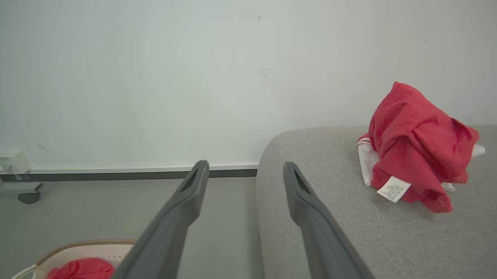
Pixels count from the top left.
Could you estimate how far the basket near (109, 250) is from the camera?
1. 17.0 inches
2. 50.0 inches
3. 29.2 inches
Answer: 1
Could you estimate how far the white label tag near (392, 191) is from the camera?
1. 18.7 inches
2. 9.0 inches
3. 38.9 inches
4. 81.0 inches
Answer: 2
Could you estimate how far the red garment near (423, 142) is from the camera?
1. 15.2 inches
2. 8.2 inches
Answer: 2
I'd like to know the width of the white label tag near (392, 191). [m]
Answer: 0.022 meters
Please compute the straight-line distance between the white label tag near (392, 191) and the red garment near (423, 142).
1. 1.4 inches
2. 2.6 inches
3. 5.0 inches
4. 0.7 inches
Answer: 2
